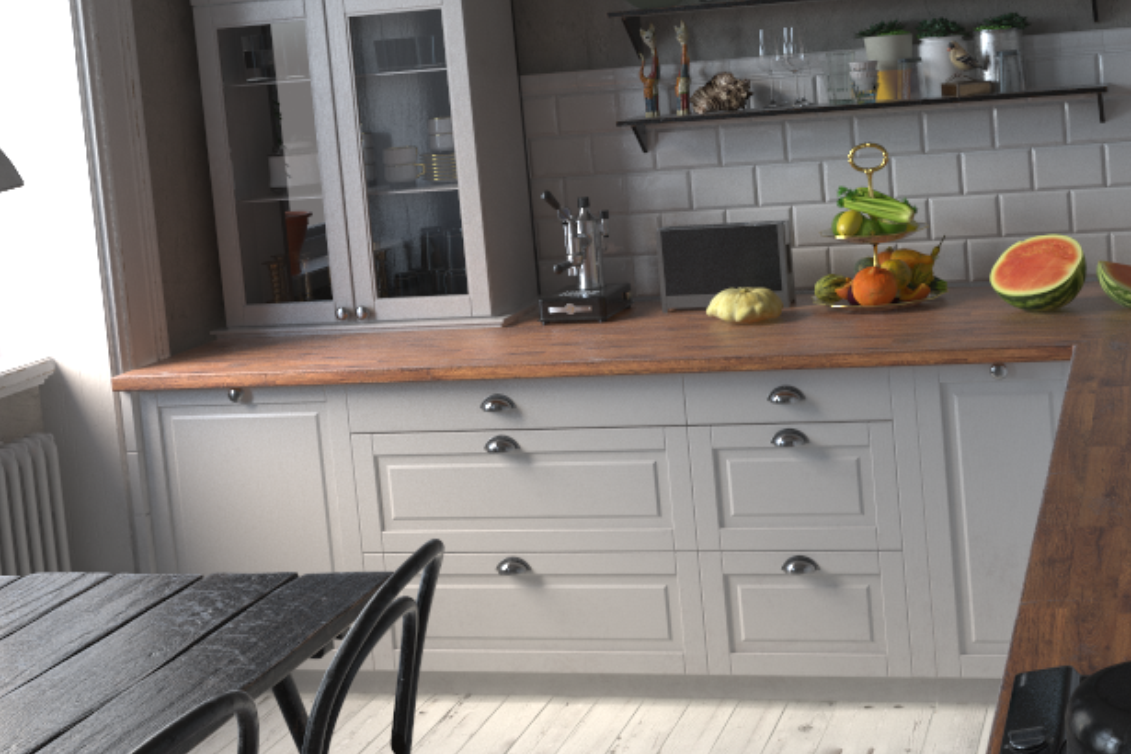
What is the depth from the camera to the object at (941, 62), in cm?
438.0
